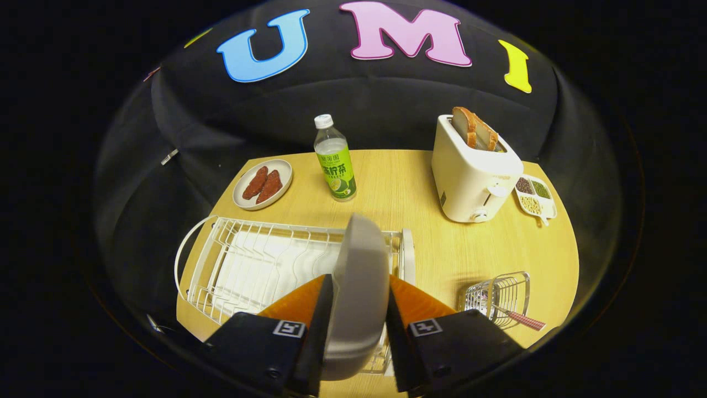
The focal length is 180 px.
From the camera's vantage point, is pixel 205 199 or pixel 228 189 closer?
pixel 228 189

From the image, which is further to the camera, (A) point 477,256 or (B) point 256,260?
(B) point 256,260

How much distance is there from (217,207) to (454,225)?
25.89 inches

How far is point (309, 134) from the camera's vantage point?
0.530 meters

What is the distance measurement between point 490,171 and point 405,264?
19.2cm

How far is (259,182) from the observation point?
0.445 m

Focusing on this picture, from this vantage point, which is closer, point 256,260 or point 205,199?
point 256,260

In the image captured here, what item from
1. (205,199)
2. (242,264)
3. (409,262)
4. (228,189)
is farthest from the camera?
(205,199)

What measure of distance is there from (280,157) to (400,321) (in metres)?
0.630

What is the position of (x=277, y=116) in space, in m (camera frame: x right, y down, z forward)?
(-0.259, -0.323, 0.461)

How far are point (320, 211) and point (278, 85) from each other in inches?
17.13

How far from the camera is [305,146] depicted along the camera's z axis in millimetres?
574

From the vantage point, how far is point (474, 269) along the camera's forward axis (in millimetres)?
261

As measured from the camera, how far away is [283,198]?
427mm

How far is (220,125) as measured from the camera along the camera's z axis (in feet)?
1.483

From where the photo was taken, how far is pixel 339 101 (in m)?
0.428

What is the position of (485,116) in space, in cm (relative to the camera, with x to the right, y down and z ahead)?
(41.0, -33.4, 40.9)

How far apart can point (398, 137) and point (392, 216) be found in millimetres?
323

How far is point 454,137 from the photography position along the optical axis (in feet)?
0.848

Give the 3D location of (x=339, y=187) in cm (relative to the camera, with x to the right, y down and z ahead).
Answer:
(-3.9, -4.3, 36.0)

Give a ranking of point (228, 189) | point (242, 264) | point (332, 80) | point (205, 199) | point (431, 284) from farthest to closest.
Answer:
1. point (205, 199)
2. point (228, 189)
3. point (332, 80)
4. point (242, 264)
5. point (431, 284)

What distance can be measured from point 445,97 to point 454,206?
0.376 metres

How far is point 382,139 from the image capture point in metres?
0.537
